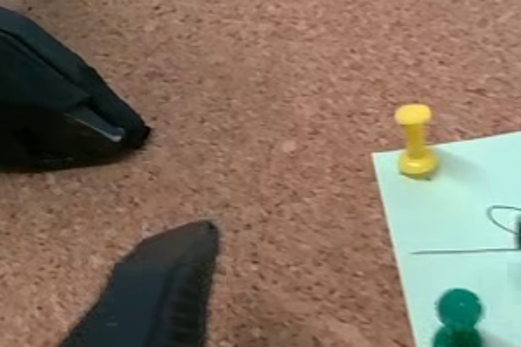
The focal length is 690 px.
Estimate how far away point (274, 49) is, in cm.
17.0
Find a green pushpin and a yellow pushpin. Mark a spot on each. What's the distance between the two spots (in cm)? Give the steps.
Green pushpin: pixel (456, 330), depth ≈ 10.1 cm
Yellow pushpin: pixel (414, 139), depth ≈ 13.1 cm
Difference in the image plane ≈ 3.0 cm
Depth difference = 13.1 − 10.1 = 3.0 cm
Straight-line distance = √(difference in the image plane² + depth difference²) = √(3.0² + 3.0²) = 4.2 cm
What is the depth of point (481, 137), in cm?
14.2
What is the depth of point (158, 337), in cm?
7.8
